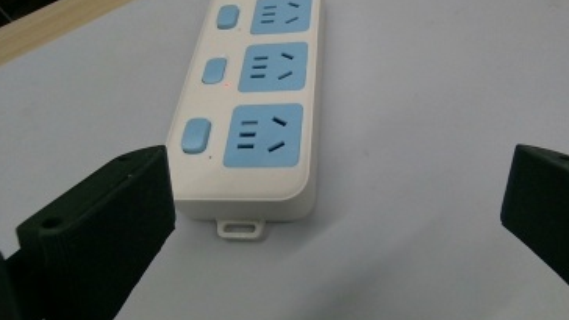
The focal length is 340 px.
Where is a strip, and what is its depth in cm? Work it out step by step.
Location: (250, 102)
Endpoints: (180, 99), (318, 104)
Apparent span = sqrt((318 - 180)**2 + (104 - 99)**2) = 138 px
Actual span ~ 7.2 cm
Distance = focal length * actual span / apparent span = 340 * 7.2 / 138 = 17.7 cm
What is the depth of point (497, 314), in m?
0.13
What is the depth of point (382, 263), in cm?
14.8
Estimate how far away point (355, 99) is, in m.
0.20
